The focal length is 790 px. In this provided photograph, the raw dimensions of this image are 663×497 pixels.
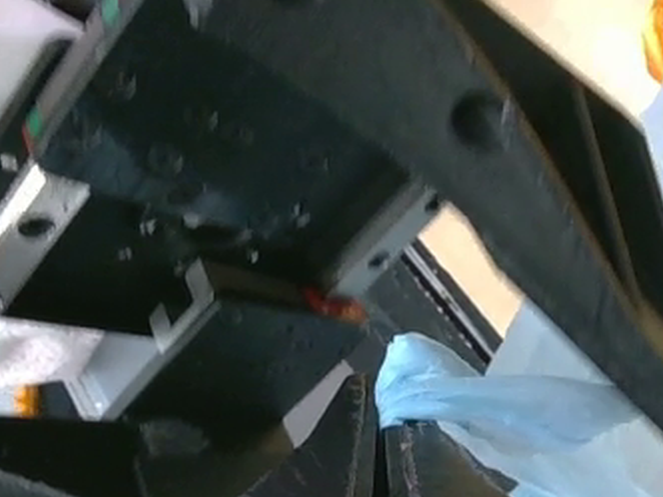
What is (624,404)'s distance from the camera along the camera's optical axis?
0.427 feet

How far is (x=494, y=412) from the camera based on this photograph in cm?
12.5

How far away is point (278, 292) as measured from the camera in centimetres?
17.7

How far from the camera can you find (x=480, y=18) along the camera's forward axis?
0.128m

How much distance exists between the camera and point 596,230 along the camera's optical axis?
0.133 meters

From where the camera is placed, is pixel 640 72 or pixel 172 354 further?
pixel 640 72

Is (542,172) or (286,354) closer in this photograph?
(542,172)

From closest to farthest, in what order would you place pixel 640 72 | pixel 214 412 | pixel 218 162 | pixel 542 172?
1. pixel 542 172
2. pixel 218 162
3. pixel 214 412
4. pixel 640 72

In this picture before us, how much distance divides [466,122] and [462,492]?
0.054 meters

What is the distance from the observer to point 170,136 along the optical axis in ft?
0.419

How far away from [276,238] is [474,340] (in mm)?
407

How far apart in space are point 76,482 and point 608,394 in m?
0.104

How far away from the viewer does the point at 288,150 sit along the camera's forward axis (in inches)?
5.59

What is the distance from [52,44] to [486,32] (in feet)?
0.226

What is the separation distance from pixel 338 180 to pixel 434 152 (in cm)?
4.6

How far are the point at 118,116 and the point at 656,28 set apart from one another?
0.354 m

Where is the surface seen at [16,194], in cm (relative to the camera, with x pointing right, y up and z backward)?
(-5.2, 0.9, -13.6)

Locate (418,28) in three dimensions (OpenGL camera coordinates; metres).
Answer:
(0.012, 0.029, -0.104)

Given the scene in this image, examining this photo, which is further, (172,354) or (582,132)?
(172,354)

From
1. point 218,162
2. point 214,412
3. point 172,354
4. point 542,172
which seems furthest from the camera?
point 214,412

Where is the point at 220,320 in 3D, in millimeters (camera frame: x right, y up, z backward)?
(-23, -15, -165)

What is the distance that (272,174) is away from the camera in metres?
0.145

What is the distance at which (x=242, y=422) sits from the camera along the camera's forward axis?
0.199 m
